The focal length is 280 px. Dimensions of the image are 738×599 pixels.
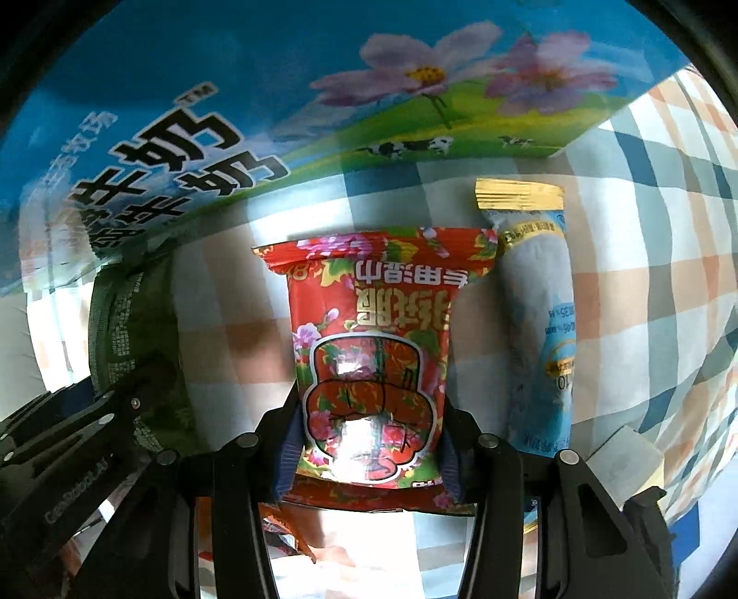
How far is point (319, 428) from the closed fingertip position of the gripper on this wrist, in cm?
4.6

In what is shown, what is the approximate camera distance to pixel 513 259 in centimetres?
8.6

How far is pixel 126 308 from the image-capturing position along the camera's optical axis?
9.9 centimetres

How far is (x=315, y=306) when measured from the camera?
85 mm

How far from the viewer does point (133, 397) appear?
8.8 centimetres

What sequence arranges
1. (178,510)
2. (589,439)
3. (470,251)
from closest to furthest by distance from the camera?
1. (178,510)
2. (470,251)
3. (589,439)

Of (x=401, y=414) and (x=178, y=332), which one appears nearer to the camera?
(x=401, y=414)

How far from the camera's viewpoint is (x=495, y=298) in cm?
10.2

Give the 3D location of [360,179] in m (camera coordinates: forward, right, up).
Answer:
(0.103, -0.002, 0.052)

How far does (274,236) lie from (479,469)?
0.11 m

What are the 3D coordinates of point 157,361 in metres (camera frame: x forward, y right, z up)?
(0.108, -0.100, -0.023)

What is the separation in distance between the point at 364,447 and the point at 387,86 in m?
0.10

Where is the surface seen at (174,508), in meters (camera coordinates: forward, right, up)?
(0.041, -0.043, -0.044)

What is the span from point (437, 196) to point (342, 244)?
4.8 centimetres

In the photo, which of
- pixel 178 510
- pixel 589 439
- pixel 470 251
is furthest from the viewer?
pixel 589 439

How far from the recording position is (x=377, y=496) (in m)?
0.09

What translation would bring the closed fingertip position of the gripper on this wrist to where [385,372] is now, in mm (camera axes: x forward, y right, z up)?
(-47, 4, 19)

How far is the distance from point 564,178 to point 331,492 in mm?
157

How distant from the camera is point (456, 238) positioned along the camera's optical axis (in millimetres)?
74

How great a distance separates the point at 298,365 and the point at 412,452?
0.05 m

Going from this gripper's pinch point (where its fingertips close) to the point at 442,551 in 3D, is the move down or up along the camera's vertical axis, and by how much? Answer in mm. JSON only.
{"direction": "down", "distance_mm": 102}

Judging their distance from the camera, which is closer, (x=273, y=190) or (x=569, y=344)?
(x=569, y=344)

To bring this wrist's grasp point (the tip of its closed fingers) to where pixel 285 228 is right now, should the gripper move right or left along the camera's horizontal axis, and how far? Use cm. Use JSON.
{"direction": "left", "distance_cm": 3.4}

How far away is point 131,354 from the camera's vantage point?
0.10 meters

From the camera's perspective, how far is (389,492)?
8.7 centimetres

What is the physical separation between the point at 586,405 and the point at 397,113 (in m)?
0.14

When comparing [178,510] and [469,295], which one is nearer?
[178,510]
